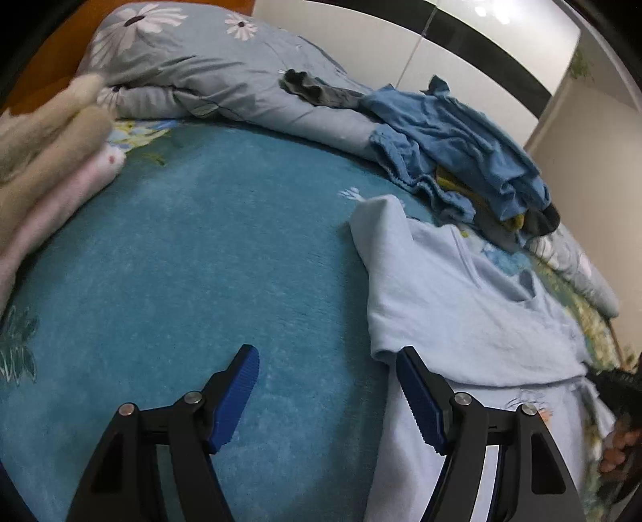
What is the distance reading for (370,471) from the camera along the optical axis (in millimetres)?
97

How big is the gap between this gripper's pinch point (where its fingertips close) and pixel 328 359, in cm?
0.9

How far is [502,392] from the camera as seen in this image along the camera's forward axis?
14.5 centimetres

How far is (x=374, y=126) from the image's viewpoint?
0.316 meters

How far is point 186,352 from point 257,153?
241 mm

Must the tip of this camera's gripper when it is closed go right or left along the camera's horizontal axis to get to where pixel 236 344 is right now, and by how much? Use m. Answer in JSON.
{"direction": "left", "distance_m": 0.046}

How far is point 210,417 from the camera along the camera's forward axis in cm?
6.5

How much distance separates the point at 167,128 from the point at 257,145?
0.156 m

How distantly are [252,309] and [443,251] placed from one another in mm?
194

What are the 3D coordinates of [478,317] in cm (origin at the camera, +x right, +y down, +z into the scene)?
(13.7, 3.1, 18.9)

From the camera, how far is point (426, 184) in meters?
0.300

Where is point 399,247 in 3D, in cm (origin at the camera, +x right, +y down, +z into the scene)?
(5.0, -2.3, 15.9)

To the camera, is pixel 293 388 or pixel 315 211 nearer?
pixel 293 388

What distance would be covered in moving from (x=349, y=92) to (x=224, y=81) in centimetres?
22.6

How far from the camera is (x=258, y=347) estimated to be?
125 mm

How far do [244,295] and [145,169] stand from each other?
19.6 cm

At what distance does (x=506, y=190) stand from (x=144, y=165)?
45.4 centimetres

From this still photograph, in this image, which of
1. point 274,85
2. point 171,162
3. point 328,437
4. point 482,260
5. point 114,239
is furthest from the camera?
point 274,85

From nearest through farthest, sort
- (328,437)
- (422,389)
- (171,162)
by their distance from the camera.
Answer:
1. (422,389)
2. (328,437)
3. (171,162)

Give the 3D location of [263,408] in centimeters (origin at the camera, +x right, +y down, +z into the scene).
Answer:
(-3.0, 6.1, 10.5)

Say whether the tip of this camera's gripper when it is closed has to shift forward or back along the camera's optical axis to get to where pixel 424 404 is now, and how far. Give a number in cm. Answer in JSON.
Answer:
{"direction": "back", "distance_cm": 5.3}

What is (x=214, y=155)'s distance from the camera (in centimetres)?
23.3

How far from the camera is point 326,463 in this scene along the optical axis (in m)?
0.096

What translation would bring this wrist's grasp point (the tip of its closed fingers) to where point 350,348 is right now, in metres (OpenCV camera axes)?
(0.015, 0.004, 0.012)

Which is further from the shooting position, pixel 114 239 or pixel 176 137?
pixel 176 137

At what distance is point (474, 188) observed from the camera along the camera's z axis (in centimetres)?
30.3

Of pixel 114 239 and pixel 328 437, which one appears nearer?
pixel 328 437
